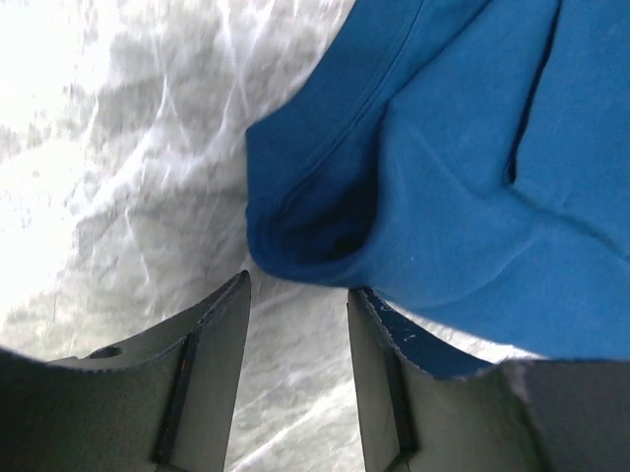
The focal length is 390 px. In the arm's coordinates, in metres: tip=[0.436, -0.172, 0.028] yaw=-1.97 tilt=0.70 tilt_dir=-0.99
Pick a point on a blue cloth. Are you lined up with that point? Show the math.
Blue cloth: pixel (443, 171)
Where the gripper would land if lowered vertically: (292, 278)
Error right in the picture ≈ 0.072 m
Error up in the picture ≈ 0.039 m
Picture right, in the arm's axes = (cos(yaw), sin(yaw)) = (cos(-1.97), sin(-1.97)) = (-0.389, -0.921)
Picture up, in the arm's axes = (-sin(yaw), cos(yaw)) = (0.921, -0.389)
Move = error right · picture right + error up · picture up = 0.072 · (-0.389, -0.921) + 0.039 · (0.921, -0.389) = (0.008, -0.081) m
Goal = tip + move = (0.436, -0.172) + (0.008, -0.081) = (0.444, -0.253) m
Length of the move = √(0.008² + (-0.081)²) = 0.081 m
Lined up (within 0.02 m)? 0.081 ≥ 0.02, so no
